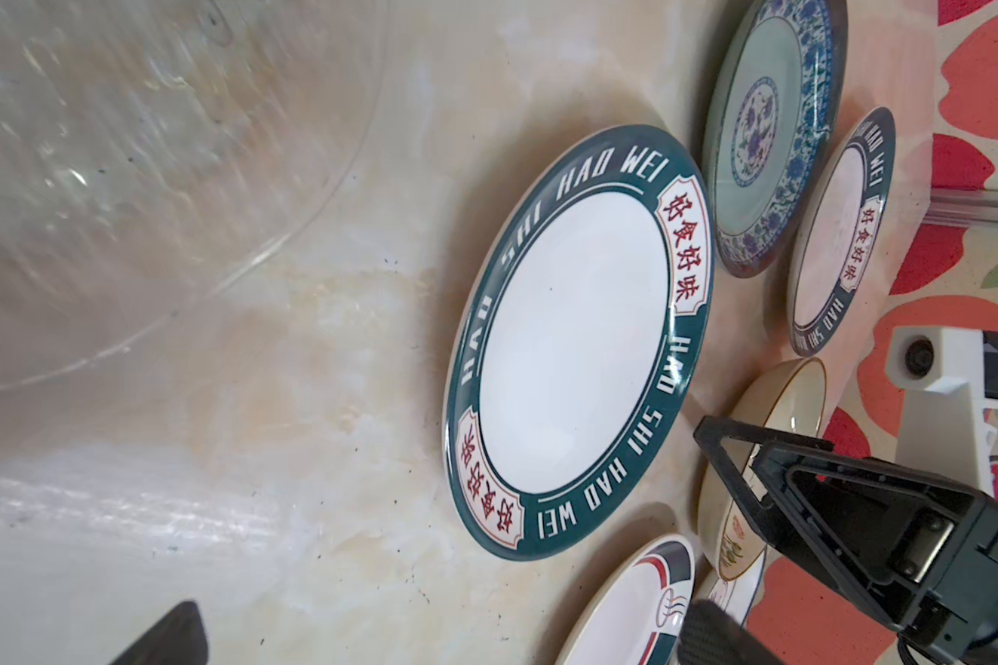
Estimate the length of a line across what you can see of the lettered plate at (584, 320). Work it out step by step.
Physical size ≈ 17.5 cm
Edge pixels: (501, 556), (655, 128)
Size in the image = √((655 − 501)² + (556 − 128)²) = 455 px
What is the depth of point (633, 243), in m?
0.237
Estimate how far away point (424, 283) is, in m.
0.171
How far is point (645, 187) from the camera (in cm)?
22.2
